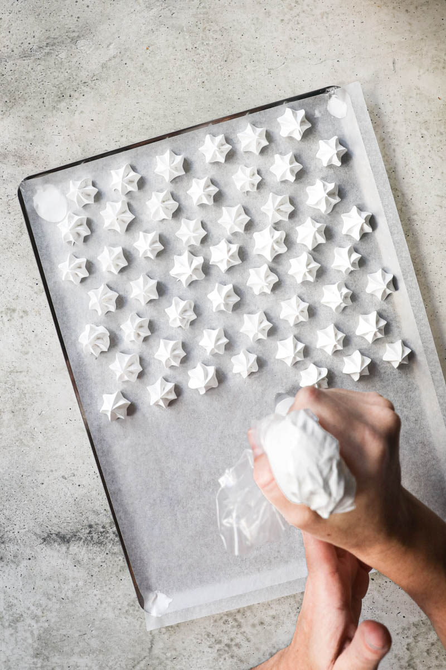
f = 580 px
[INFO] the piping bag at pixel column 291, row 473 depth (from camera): 52 cm
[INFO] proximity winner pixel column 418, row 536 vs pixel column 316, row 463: Pixel column 316, row 463
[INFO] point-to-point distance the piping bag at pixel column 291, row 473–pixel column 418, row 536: 22 cm
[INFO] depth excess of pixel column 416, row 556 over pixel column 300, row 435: 11 cm
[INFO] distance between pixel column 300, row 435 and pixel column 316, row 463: 3 cm
